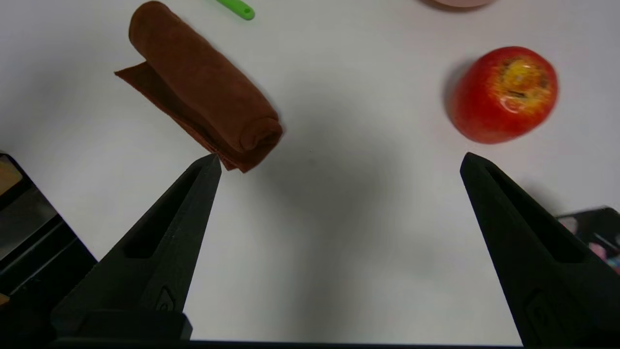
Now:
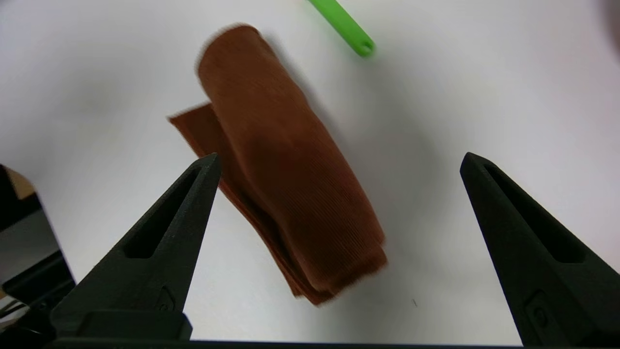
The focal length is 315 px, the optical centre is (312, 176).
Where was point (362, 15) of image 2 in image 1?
out of view
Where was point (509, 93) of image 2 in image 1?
[346, 26]
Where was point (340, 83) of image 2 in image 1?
[233, 41]
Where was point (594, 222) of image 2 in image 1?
[413, 90]
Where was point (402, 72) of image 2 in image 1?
[274, 27]
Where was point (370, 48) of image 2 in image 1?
[251, 13]
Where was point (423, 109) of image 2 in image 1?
[293, 46]
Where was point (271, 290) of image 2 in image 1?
hidden
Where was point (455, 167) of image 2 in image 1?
[320, 77]
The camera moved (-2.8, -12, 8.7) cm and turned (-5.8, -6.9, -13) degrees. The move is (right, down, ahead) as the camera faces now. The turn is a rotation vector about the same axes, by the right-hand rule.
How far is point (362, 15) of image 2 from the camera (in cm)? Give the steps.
Match in image 1: out of view, so can't triangulate
Depth: about 25.0 cm
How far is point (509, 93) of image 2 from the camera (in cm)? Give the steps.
Match in image 1: (346, 26)
Lens distortion: small
With the camera's turn undone = (346, 26) rotated by (5.8, 6.9, 13) degrees = (428, -3)
Parallax in y = -3 - 93 = -96 px
Pixels from centre = -3 - 176 = -179 px
Depth = (focal length * move down - pixels from centre * move ahead) / parallax = (315 * (-12) - (-179) * 8.7) / (-96) = (-3780 - (-1557.3)) / (-96) = -2222.7 / (-96) = 23.2 cm
